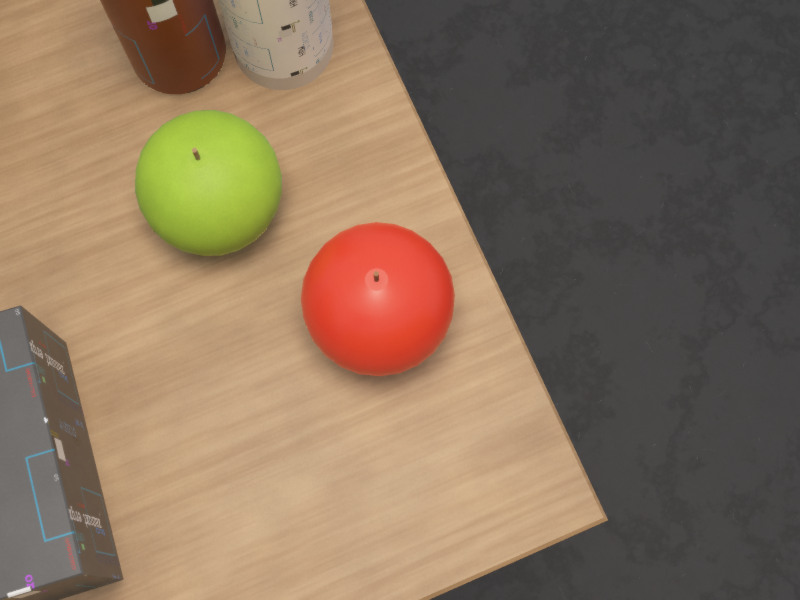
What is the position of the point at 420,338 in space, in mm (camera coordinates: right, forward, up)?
(10, 558, -18)

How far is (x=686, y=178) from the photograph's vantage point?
1441 millimetres

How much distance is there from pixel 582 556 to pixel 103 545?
855 millimetres

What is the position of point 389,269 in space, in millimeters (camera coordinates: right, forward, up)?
(-5, 551, 14)

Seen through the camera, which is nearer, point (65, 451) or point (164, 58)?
point (65, 451)

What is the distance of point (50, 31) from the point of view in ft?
2.167

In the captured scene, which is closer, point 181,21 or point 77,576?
point 77,576

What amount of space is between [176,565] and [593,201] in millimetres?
952

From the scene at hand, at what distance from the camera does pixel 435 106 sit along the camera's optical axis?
1466 mm

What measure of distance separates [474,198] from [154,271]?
847mm

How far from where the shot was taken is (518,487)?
594 mm

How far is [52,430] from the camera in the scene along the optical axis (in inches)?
20.82

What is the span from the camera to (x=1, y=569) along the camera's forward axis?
50.8 cm

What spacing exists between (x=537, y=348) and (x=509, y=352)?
0.781 m

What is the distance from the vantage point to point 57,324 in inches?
24.27

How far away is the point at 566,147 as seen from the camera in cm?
145.2

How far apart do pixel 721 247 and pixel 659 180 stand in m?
0.111

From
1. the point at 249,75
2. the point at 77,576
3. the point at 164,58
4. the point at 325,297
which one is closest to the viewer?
the point at 77,576

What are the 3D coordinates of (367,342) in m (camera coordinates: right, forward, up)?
(-0.015, 0.552, -0.020)

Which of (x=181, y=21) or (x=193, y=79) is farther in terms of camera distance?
(x=193, y=79)

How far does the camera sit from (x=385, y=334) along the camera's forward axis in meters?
0.550

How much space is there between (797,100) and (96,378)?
111.8 cm

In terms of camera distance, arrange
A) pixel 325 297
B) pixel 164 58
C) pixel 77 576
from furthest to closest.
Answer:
pixel 164 58 → pixel 325 297 → pixel 77 576
